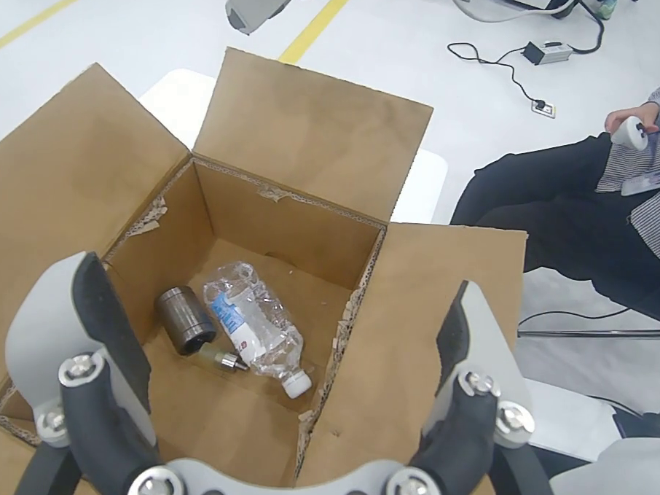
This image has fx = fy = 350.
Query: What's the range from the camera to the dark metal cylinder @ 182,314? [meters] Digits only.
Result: 0.412
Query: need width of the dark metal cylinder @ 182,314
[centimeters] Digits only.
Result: 5.1
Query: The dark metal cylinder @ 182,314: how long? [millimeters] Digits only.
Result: 79
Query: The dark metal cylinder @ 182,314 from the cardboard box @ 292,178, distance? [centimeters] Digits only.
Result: 20.3
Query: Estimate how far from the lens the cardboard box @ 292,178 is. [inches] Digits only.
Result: 14.5
